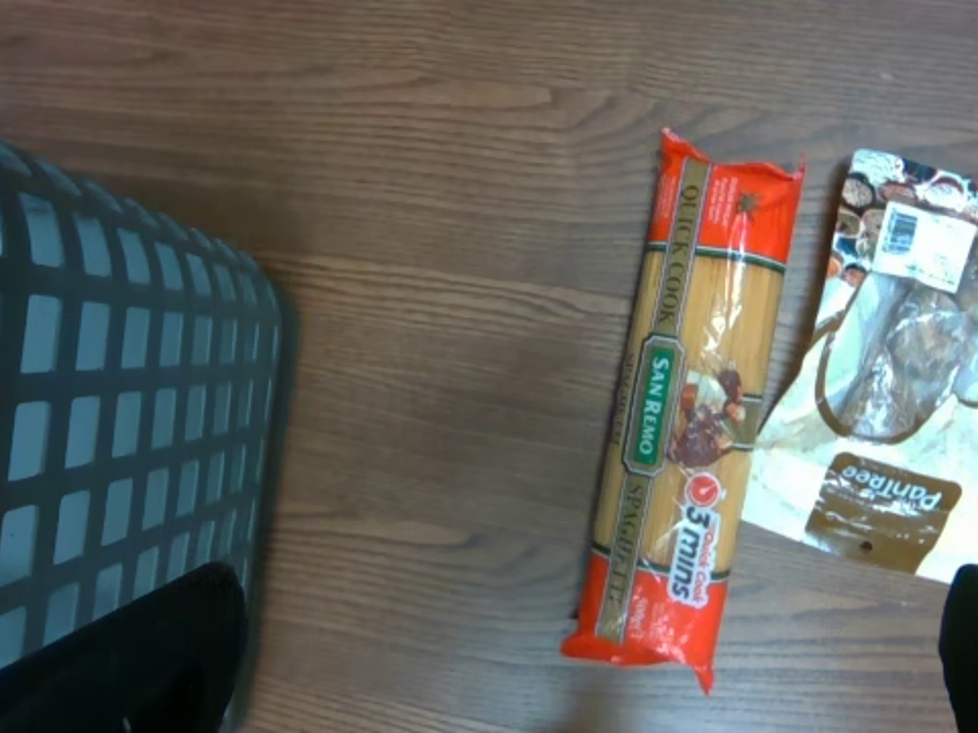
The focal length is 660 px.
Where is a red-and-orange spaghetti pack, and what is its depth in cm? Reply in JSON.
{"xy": [687, 414], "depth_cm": 36.9}
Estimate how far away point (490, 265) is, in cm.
41.7
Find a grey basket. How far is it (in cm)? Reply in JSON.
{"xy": [106, 318], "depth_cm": 24.3}
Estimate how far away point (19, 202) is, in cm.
20.8
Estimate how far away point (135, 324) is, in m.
0.260
